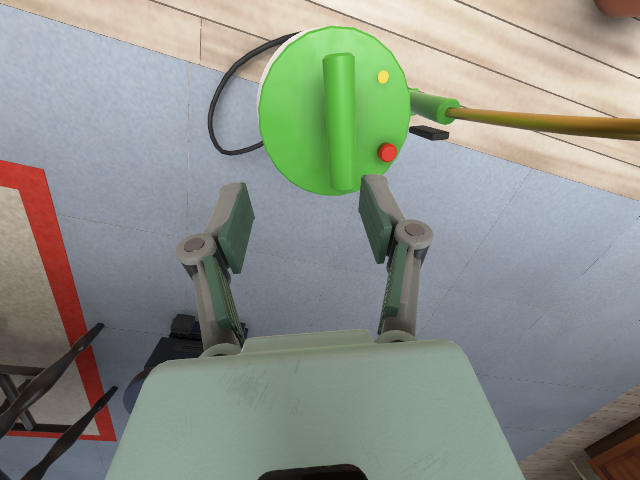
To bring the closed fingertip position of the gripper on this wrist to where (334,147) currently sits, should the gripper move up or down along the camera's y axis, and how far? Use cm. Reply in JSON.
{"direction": "up", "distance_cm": 5.8}

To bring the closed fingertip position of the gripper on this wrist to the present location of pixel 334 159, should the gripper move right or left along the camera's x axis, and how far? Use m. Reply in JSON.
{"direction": "right", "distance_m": 0.020}

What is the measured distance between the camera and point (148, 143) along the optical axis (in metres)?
0.678

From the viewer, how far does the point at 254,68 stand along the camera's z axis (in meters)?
0.607

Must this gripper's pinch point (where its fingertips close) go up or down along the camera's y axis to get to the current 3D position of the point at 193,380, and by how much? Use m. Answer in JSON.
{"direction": "down", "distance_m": 0.046}

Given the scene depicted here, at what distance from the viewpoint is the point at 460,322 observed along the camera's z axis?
3.639 ft

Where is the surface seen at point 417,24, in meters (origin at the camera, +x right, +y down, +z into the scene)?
(0.227, -0.501, 0.581)

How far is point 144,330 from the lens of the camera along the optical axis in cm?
103.3

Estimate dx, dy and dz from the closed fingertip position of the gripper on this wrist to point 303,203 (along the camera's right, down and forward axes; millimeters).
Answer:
(-44, -98, 653)

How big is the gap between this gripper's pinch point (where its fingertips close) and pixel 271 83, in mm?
158

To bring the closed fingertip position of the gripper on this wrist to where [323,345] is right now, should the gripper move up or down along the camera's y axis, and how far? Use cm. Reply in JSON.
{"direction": "down", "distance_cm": 4.2}

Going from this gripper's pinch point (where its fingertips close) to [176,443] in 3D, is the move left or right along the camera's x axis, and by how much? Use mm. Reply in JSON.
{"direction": "left", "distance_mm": 18}

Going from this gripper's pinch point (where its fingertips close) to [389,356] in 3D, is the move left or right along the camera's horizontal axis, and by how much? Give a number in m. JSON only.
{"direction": "right", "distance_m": 0.023}

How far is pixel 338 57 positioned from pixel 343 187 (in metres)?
0.093

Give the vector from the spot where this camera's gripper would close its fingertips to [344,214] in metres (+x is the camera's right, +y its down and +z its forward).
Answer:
(0.088, -0.066, 0.679)

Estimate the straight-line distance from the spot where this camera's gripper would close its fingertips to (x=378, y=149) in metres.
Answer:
0.155

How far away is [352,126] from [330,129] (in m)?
0.017

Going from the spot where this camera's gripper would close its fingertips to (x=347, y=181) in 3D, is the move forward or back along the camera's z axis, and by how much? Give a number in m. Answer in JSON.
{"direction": "forward", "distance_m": 0.082}

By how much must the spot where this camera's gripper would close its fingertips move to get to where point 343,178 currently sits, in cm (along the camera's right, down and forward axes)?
(2.8, -3.6, 8.0)

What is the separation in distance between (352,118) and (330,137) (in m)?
0.022
